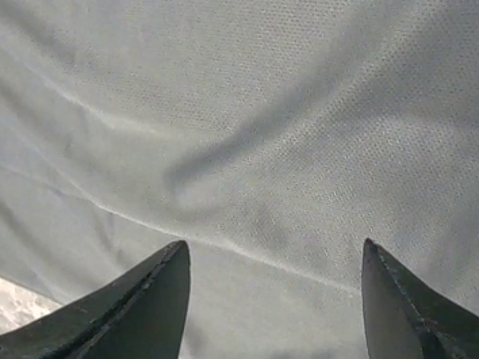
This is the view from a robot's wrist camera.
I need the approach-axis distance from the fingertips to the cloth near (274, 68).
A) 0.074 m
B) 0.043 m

A)

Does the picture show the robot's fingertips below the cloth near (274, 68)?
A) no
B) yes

B)

